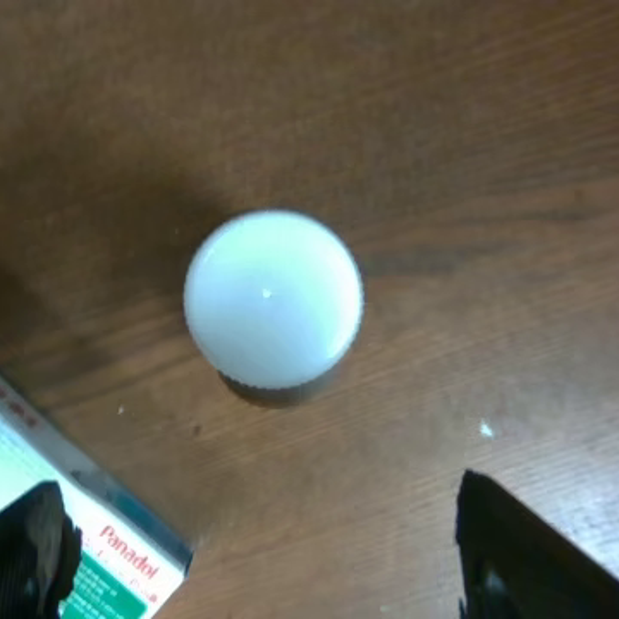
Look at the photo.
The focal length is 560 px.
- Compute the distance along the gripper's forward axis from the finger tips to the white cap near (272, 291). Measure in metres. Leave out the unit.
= 0.015
